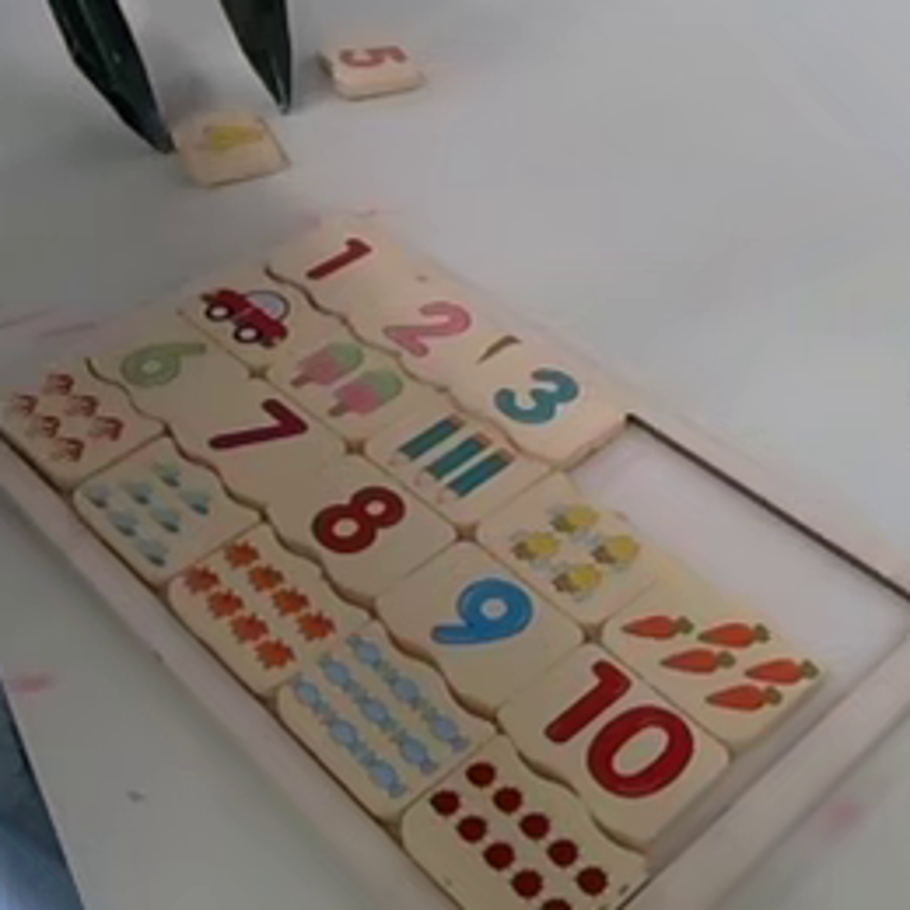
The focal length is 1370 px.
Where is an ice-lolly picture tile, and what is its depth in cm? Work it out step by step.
Location: (509, 845)
Endpoints: (464, 909), (573, 800)
Span in pixels = √((573 − 464)² + (909 − 800)²) = 154 px
Real span ≈ 2.7 cm
Distance from the camera = focal length × real span / span in pixels = 1370 × 2.7 / 154 = 24.0 cm
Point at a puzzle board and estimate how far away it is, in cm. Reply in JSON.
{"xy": [547, 656], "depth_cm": 26.3}
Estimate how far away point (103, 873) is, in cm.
23.9
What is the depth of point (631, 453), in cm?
30.7
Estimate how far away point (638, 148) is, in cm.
40.6
